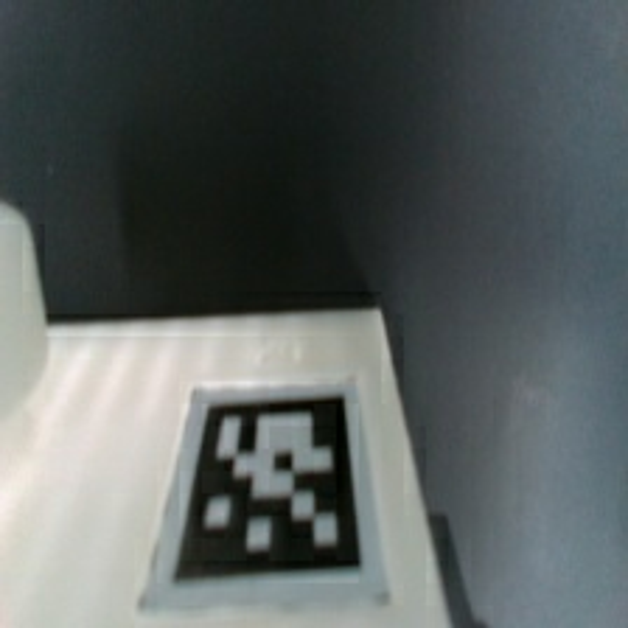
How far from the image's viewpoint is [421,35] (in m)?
0.068

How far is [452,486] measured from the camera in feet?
0.288

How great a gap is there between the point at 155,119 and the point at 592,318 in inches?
3.07

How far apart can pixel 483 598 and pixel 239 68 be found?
78 millimetres

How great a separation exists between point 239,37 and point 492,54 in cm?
3.9

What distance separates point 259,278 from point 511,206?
0.043m

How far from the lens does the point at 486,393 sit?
0.273 feet

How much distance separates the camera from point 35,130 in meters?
0.069

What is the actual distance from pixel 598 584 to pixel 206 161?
9.4cm

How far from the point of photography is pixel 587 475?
0.088m

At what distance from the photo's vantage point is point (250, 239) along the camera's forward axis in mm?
75

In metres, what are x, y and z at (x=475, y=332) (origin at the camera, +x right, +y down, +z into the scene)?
(0.028, 0.002, 0.080)

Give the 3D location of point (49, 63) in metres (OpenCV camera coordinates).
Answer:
(-0.041, -0.021, 0.067)

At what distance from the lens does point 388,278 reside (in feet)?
0.253

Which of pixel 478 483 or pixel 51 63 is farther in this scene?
pixel 478 483

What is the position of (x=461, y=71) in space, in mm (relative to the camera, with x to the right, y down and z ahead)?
(22, -21, 70)

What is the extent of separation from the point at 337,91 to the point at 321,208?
1.1cm

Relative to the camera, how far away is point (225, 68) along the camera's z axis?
0.224ft

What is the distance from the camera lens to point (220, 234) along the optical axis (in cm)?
7.4
